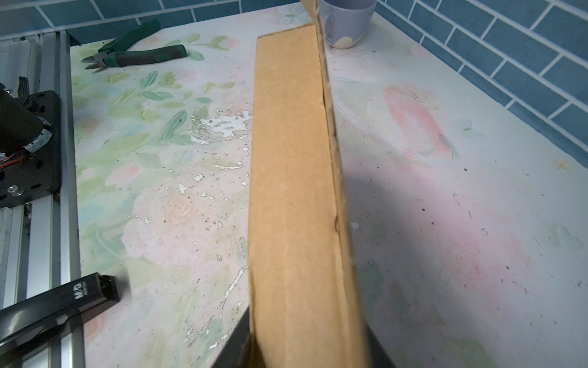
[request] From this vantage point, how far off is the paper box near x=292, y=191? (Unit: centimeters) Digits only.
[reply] 8.5
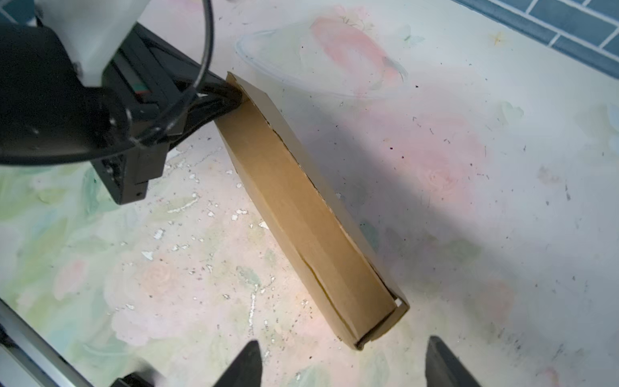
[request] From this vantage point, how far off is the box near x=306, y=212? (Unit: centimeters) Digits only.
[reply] 19.8
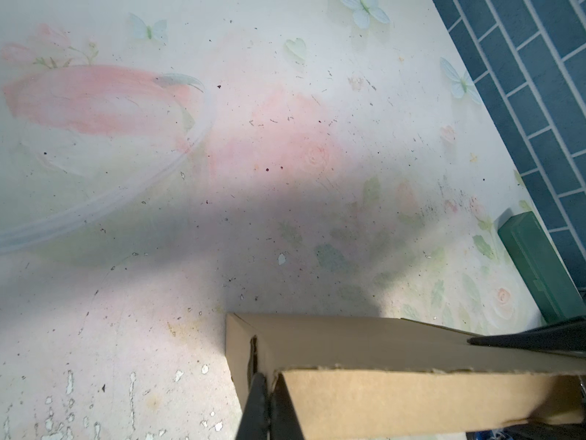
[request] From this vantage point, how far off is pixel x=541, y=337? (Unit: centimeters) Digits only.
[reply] 17.3
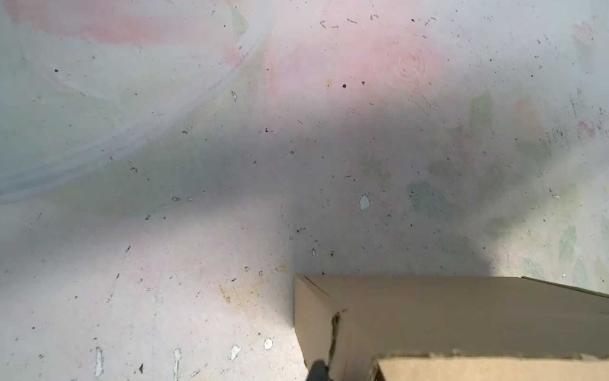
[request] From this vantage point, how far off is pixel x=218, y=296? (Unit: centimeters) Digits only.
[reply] 24.4
